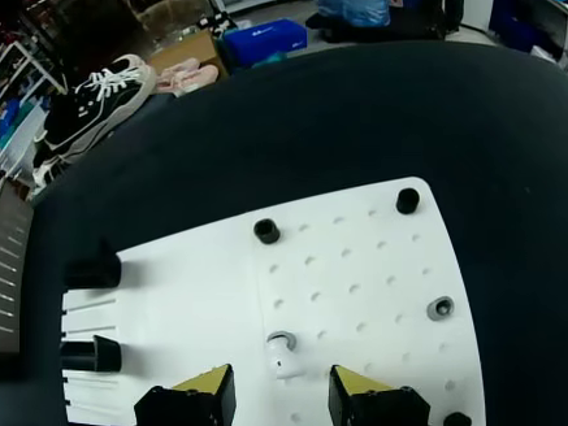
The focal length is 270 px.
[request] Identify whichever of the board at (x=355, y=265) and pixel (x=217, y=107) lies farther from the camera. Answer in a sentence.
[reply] Of the pair the board at (x=355, y=265) and pixel (x=217, y=107), the one farther out is pixel (x=217, y=107).
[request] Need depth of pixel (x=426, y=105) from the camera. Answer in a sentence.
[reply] Pixel (x=426, y=105) has a depth from the camera of 191 mm.
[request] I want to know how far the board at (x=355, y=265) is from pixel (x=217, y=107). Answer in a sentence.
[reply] The vector from the board at (x=355, y=265) to pixel (x=217, y=107) has a length of 195 mm.
